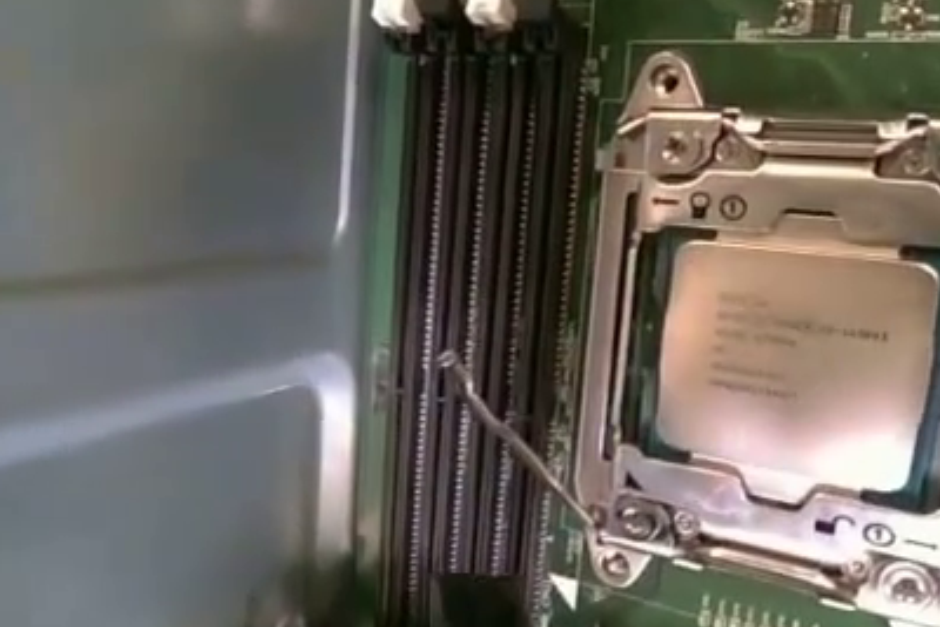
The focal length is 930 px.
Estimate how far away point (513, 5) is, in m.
0.166
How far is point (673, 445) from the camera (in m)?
0.169
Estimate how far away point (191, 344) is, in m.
0.168
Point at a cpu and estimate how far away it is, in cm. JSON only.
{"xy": [800, 362], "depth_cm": 15.5}
